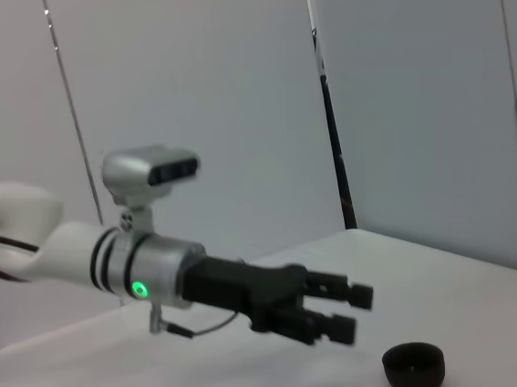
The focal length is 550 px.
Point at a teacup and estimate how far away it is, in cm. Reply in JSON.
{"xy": [414, 365], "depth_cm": 47.9}
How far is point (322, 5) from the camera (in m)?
0.892
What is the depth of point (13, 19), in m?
0.735
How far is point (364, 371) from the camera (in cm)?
51.6
